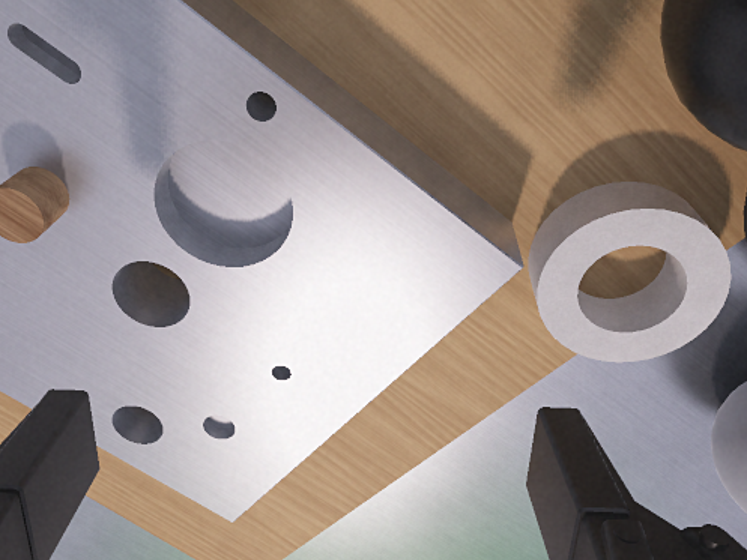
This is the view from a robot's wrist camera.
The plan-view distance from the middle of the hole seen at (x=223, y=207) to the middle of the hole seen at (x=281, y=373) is 6.3 centimetres.
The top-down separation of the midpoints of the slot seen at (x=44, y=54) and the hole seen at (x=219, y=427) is 13.6 centimetres.
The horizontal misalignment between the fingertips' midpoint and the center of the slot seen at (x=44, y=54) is 10.8 centimetres.
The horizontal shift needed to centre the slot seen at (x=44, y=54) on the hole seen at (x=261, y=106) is 5.8 centimetres.
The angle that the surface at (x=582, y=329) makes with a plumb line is 89°.
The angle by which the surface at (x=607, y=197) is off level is 90°.
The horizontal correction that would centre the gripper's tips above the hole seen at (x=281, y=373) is 3.4 centimetres.
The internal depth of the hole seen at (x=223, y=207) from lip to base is 1.2 centimetres.
